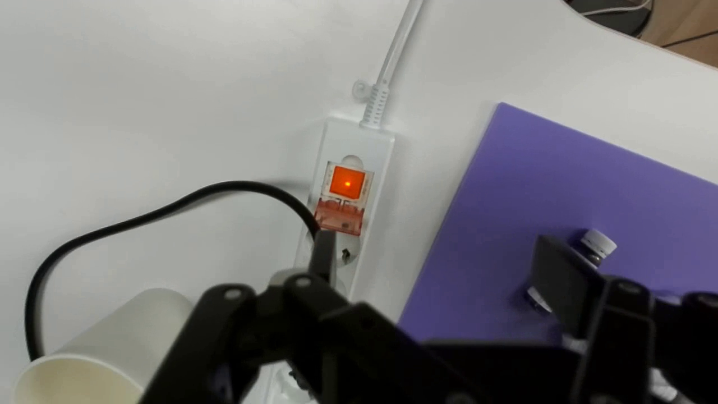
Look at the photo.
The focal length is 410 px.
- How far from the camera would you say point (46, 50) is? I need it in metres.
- 0.298 m
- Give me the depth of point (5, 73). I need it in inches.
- 11.9 in
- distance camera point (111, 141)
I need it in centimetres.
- 31.7 cm
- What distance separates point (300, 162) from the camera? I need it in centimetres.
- 32.0 cm
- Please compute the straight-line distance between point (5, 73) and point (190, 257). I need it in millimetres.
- 189 mm
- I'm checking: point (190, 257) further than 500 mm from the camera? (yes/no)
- No
